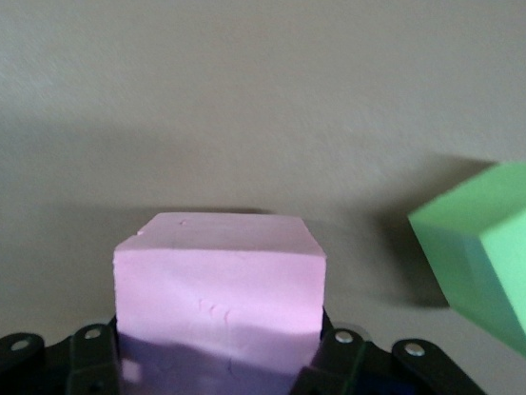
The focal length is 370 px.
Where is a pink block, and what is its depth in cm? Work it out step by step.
Location: (221, 290)
Opposite edges: (116, 304), (322, 304)
Apparent span = 322 - 116 = 206 px
True span ≈ 6.1 cm
Depth = focal length · true span / apparent span = 370 · 6.1 / 206 = 11.0 cm
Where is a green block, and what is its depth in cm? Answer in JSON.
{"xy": [485, 232], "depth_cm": 13.9}
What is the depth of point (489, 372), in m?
0.202
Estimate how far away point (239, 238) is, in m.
0.121
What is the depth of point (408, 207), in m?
0.193
